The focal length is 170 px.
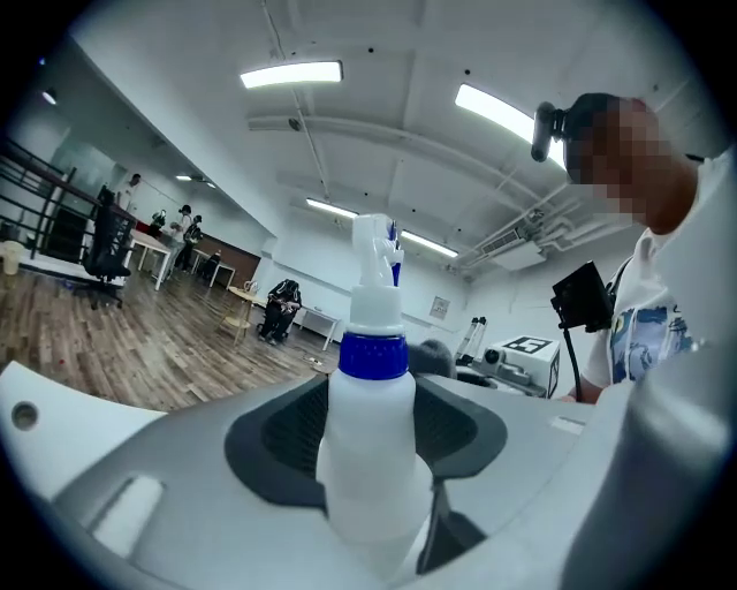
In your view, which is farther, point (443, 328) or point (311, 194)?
point (443, 328)

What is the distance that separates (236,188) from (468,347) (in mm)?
5627

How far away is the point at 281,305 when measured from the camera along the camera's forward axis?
2.785 m

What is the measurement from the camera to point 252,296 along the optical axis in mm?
2239

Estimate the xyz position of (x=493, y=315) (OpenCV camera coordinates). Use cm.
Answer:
(258.5, 49.3, 308.2)

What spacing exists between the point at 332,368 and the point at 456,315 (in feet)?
11.378

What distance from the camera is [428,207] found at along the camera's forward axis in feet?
9.964

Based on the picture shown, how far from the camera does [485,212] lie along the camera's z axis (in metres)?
2.471

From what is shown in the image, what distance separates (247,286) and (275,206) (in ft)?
9.070

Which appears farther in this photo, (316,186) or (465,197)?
(316,186)

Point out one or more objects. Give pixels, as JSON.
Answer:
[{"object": "bottle", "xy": [369, 428]}]

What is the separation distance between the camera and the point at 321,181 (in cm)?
335.1

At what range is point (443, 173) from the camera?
2.177 meters

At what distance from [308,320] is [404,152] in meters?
4.164

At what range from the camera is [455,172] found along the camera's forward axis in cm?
190.8

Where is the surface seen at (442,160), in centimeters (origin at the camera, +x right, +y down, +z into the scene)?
(102.9, -178.1, 192.6)

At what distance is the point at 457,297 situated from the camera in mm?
4410

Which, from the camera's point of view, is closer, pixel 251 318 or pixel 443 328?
pixel 251 318
